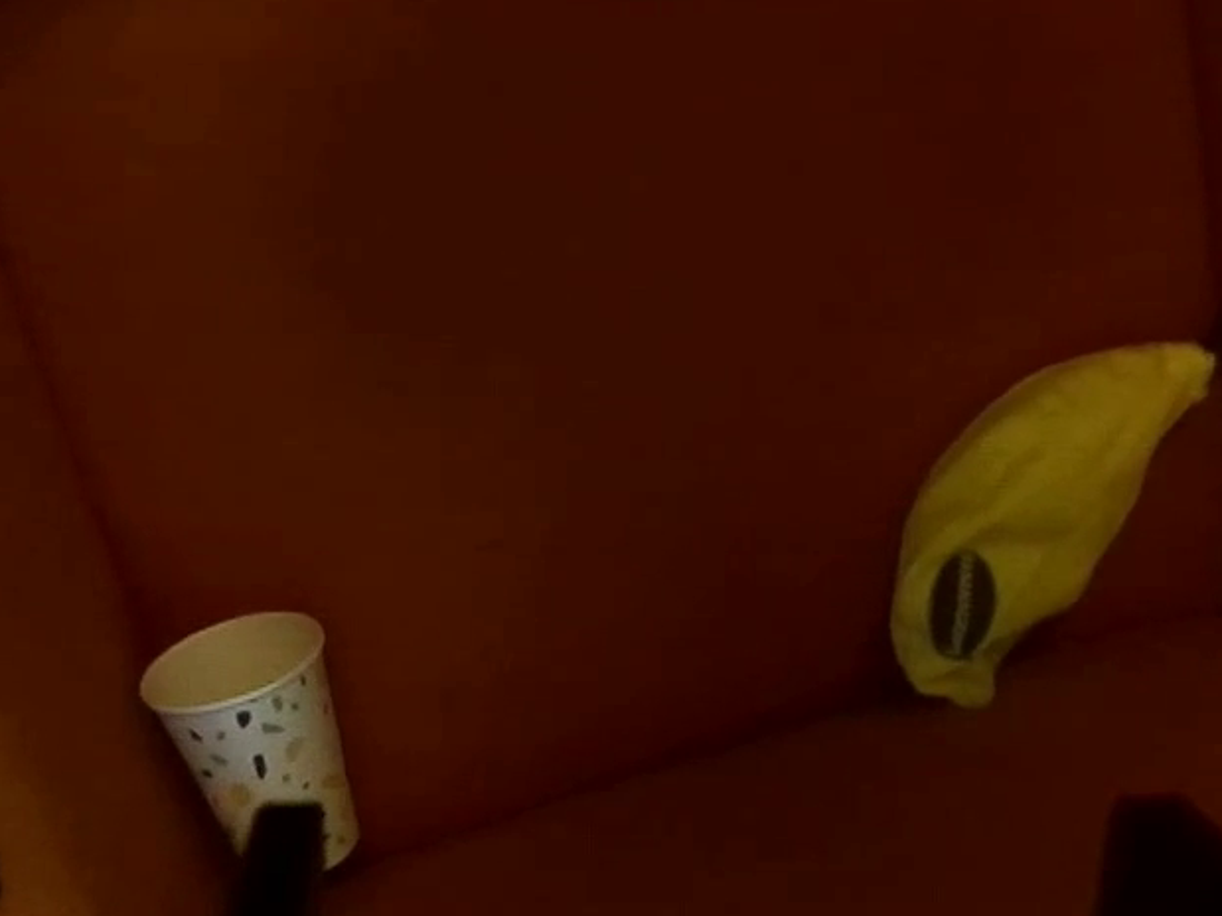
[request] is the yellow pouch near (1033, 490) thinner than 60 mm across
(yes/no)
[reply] no
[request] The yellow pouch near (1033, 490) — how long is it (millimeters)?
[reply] About 186 mm, I think.
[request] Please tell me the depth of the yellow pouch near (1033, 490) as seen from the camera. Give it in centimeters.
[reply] Estimated at 67.7 cm.
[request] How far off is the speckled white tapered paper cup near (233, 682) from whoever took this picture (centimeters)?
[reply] Somewhere near 68.9 cm.
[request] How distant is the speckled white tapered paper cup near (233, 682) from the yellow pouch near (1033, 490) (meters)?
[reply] About 0.386 m.
